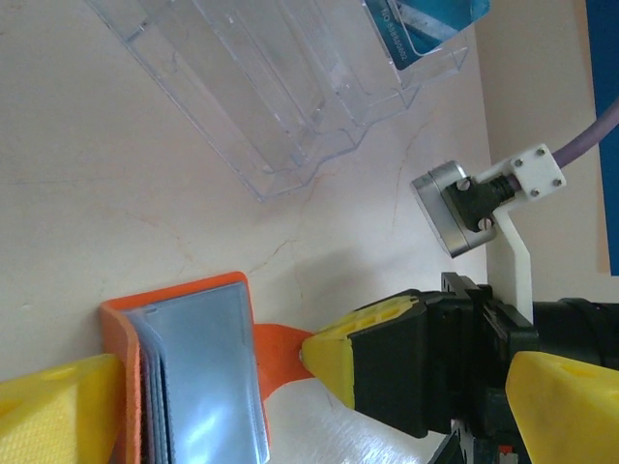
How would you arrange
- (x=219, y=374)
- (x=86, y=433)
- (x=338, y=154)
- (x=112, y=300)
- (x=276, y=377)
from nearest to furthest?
(x=86, y=433) < (x=112, y=300) < (x=219, y=374) < (x=276, y=377) < (x=338, y=154)

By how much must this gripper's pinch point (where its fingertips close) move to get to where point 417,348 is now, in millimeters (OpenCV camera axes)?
(46, 17, 74)

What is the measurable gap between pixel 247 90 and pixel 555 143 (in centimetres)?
55.1

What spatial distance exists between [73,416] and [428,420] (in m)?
0.149

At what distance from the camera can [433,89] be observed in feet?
1.355

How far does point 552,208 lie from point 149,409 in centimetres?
63.7

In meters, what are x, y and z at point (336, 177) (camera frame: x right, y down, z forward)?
(0.018, -0.038, 0.268)

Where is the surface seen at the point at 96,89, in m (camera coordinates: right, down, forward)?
(-0.086, -0.057, 0.151)

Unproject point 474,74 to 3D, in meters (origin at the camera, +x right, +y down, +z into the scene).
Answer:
(0.230, -0.219, 0.529)

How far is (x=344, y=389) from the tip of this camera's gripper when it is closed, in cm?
9.3

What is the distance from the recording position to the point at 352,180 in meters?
0.283

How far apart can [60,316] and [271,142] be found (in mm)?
137

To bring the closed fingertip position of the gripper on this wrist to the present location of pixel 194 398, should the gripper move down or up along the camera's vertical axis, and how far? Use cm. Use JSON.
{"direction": "down", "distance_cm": 3.9}

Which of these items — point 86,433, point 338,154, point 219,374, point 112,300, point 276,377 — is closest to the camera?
point 86,433

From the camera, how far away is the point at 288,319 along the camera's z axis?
22.4cm

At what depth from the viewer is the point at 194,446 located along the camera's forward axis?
163 millimetres

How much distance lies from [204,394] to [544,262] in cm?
61.4

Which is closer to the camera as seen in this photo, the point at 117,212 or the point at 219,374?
the point at 117,212

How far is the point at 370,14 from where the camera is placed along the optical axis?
0.610ft

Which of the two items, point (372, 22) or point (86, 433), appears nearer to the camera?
point (86, 433)

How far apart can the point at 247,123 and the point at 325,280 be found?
0.111 metres

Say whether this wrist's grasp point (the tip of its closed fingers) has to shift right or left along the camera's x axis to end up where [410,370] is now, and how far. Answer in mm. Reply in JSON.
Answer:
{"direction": "right", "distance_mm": 43}

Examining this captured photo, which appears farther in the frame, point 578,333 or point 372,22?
point 372,22

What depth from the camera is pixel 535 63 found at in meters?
0.575

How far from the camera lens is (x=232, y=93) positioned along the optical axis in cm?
20.3

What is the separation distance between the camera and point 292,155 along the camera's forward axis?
0.236 m

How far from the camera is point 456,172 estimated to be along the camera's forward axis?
163 mm
